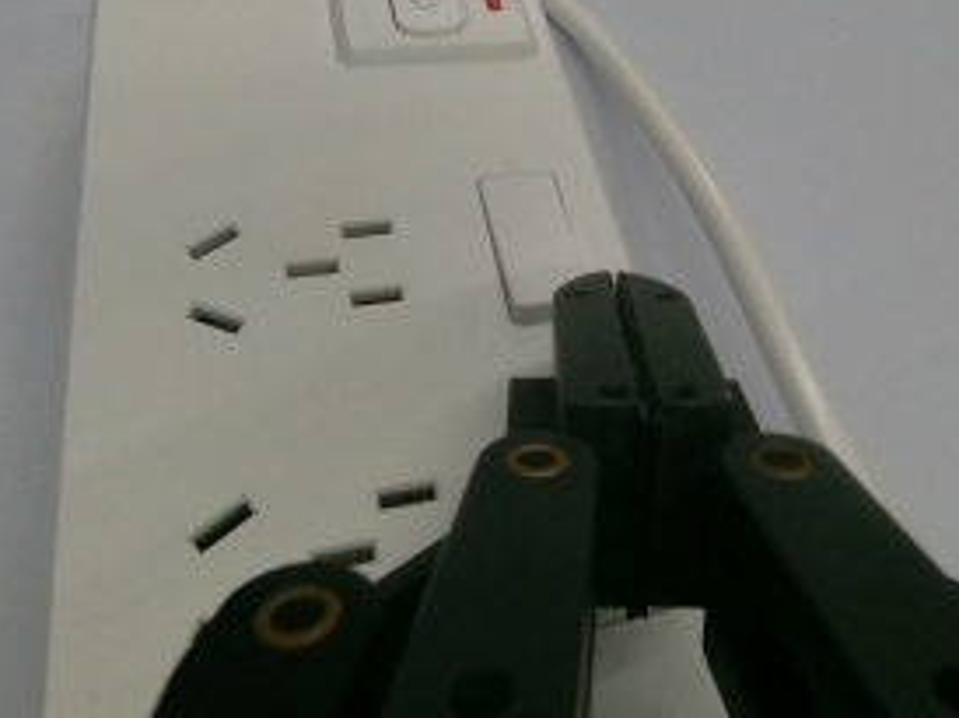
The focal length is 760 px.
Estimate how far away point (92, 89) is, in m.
0.129
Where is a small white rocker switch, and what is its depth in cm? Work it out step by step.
Location: (530, 243)
Edge pixels: (497, 253), (572, 234)
Size in the image = sqrt((572 - 497)^2 + (253 - 234)^2) = 77 px
Actual size ≈ 1.3 cm
Distance = focal length * actual size / size in the image = 760 * 1.3 / 77 = 12.8 cm
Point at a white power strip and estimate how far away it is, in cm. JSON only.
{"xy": [320, 334], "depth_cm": 11.1}
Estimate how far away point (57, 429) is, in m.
0.123
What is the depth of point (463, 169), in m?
0.132
